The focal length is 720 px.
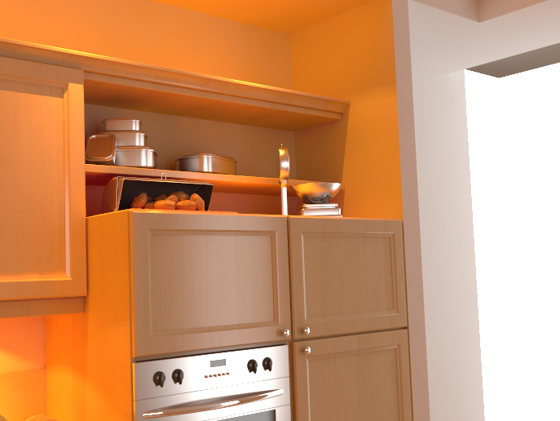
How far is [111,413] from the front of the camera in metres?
2.08

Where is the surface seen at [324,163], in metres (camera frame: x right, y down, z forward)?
(0.19, -0.20, 3.16)

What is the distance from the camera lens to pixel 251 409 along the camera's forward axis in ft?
7.40

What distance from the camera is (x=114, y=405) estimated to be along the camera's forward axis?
2.07 meters

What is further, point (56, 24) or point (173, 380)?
point (56, 24)

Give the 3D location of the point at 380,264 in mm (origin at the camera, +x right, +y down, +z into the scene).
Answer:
(376, 203, 2727)

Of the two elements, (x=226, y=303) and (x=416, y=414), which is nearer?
(x=226, y=303)

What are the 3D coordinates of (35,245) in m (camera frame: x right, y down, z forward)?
(-0.73, 0.11, 2.12)

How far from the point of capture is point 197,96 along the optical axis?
2.60 meters

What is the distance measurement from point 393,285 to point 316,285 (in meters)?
0.40

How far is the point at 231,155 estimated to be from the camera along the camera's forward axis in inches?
120

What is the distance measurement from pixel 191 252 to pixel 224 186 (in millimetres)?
664

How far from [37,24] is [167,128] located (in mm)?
618

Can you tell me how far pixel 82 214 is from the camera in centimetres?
222

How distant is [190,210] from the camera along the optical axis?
2296 mm

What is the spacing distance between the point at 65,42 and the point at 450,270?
240cm

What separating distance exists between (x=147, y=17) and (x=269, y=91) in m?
0.57

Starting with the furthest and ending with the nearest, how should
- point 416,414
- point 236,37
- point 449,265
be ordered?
point 449,265
point 236,37
point 416,414

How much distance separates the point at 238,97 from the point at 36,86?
2.63 ft

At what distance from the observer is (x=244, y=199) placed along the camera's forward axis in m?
3.08

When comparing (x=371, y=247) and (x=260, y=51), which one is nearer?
(x=371, y=247)

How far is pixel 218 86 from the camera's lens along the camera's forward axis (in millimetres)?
2632

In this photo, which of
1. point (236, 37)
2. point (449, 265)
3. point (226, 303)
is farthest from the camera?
point (449, 265)
